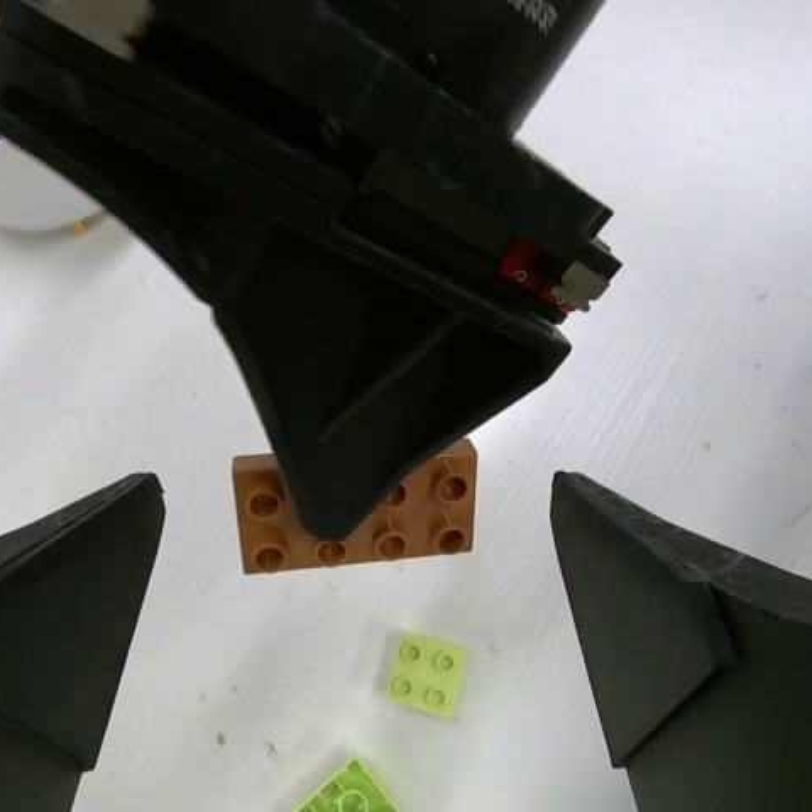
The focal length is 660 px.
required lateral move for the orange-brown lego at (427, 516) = right
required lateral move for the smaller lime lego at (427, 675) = right
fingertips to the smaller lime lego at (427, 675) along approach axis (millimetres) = 18
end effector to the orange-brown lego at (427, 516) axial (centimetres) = 0.6
